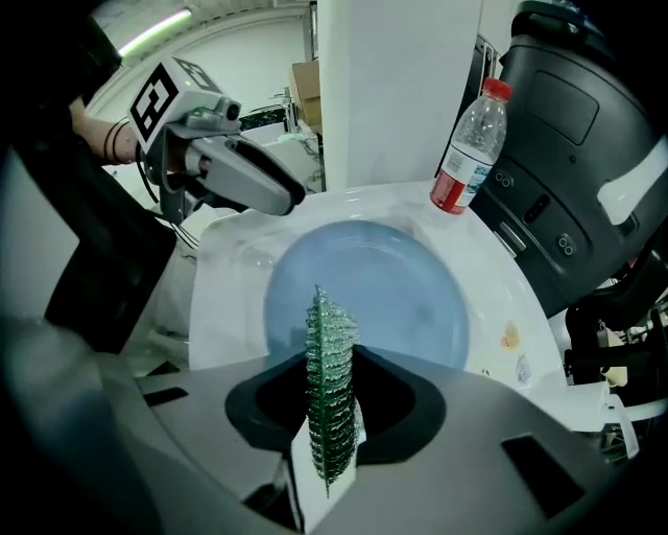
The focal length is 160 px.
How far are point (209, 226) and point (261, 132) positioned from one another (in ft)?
2.440

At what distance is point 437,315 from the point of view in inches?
7.21

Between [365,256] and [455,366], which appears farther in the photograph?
[365,256]

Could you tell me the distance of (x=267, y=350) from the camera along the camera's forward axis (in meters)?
0.157

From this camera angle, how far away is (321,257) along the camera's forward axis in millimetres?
218

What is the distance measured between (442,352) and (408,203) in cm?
24.9

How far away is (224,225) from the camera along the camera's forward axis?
222mm

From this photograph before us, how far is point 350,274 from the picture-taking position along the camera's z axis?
0.703ft

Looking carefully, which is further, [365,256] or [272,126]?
[272,126]

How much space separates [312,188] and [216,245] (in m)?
0.490

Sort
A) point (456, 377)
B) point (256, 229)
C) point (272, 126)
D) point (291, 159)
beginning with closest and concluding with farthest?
point (456, 377) → point (256, 229) → point (291, 159) → point (272, 126)

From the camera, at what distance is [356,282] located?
8.25 inches

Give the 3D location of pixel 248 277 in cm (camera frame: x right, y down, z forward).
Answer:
(-11.9, 1.3, 19.6)

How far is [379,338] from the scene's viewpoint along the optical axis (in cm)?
18.0

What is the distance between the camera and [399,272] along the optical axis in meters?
0.219

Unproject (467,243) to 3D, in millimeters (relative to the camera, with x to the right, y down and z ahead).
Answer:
(215, -40, 215)

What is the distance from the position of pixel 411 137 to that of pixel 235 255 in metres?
0.385

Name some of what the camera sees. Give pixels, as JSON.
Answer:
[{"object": "scrubber", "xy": [328, 418]}]
